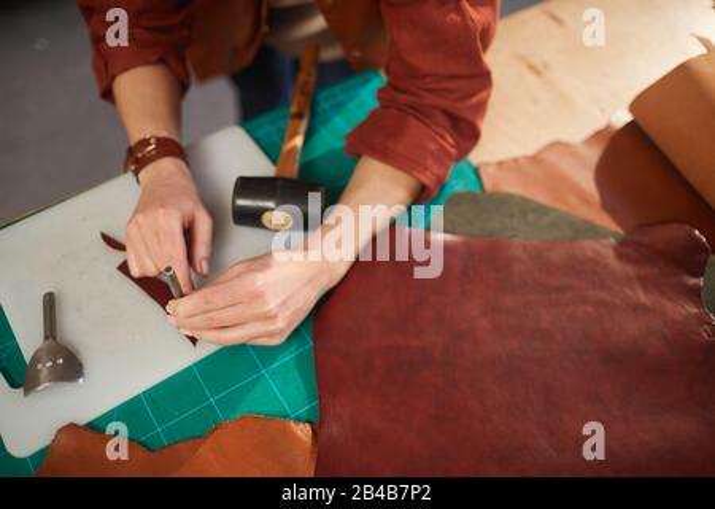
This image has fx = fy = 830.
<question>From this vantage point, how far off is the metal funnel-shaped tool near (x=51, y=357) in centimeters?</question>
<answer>Estimated at 75.8 cm.</answer>
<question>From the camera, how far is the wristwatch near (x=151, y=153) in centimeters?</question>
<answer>Close to 85.5 cm.</answer>
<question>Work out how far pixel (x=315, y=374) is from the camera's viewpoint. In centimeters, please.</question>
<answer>Pixel (x=315, y=374) sits about 77.1 cm away.</answer>
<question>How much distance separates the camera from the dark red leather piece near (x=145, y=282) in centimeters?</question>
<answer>80.7 cm or so.</answer>
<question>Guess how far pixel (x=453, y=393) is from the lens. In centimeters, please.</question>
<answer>Roughly 74.1 cm.</answer>
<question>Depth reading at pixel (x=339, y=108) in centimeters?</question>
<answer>Roughly 95.0 cm from the viewpoint.</answer>
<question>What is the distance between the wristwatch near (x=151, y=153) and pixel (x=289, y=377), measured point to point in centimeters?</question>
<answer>roughly 27.7 cm</answer>
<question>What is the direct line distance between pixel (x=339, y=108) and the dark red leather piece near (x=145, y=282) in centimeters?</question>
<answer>~30.4 cm</answer>
